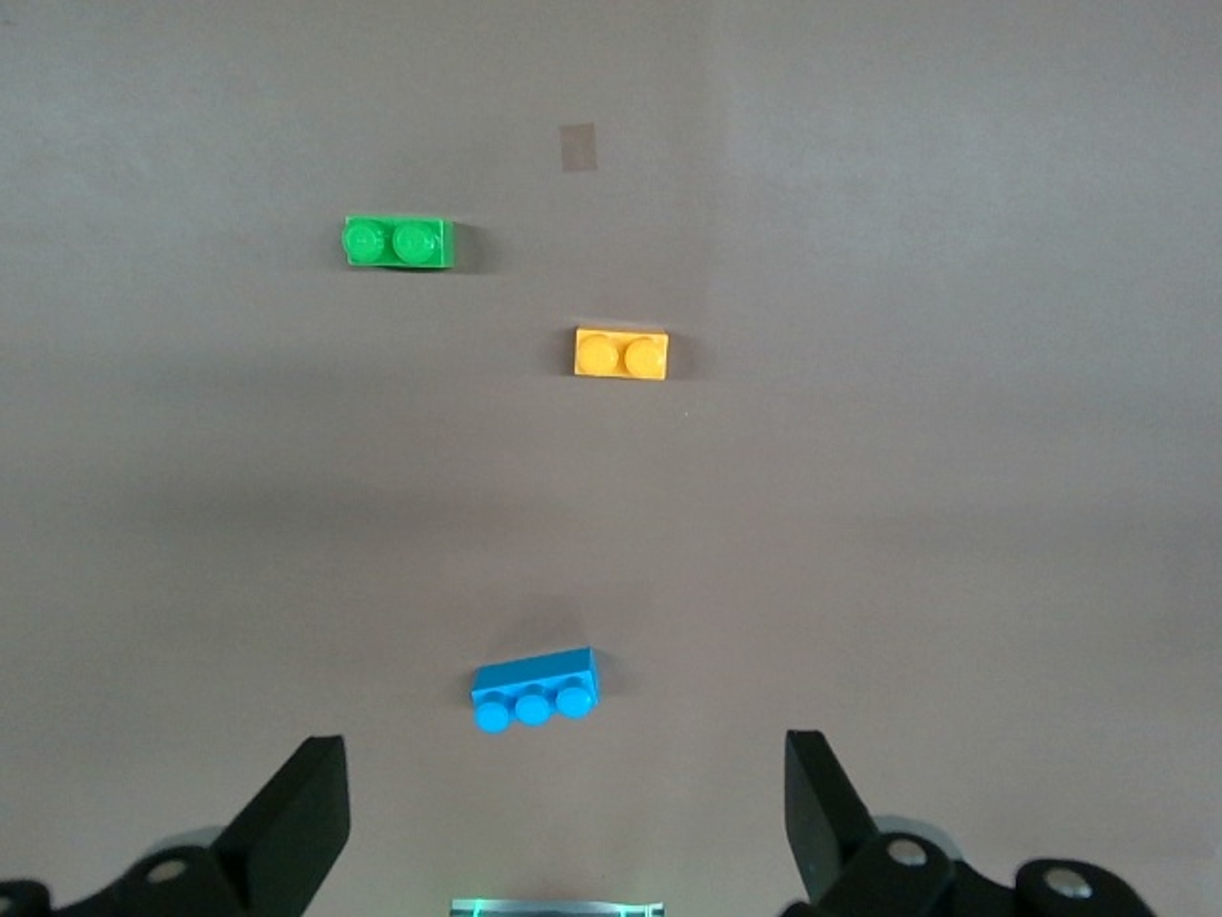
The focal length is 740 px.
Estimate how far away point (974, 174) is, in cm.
51.4
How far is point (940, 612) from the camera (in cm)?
59.8
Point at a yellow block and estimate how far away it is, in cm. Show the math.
Pixel: (613, 354)
Opposite edges: (575, 351), (664, 356)
Size in pixels = sqrt((664 - 575)^2 + (356 - 351)^2) = 89 px
Actual size ≈ 6.1 cm
Depth = focal length * actual size / size in pixels = 740 * 6.1 / 89 = 50.7 cm
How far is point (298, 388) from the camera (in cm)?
53.8
